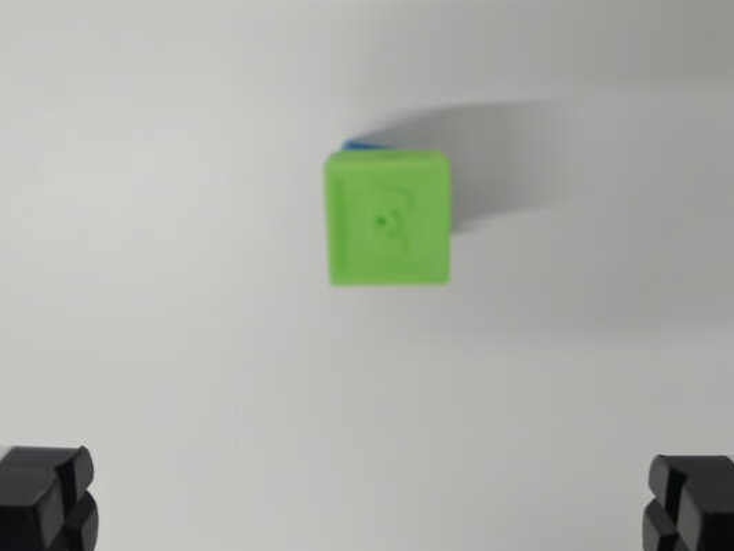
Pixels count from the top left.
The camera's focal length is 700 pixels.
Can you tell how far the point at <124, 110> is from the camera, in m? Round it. 0.40 m.
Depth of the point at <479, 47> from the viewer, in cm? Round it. 38 cm.
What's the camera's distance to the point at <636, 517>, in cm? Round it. 46 cm.
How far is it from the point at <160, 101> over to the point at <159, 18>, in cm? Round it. 4 cm.
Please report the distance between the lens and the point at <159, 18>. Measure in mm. 386 mm.
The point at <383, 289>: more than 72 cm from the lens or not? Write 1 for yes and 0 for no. 0
